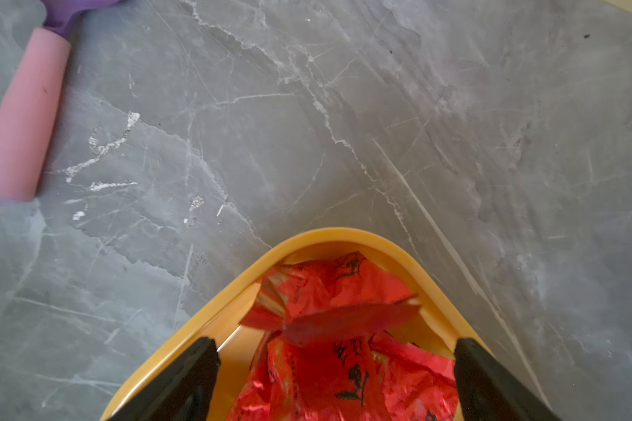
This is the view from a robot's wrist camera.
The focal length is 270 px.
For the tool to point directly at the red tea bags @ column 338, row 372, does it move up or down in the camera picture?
down

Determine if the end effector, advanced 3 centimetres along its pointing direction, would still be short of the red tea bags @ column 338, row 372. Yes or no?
no

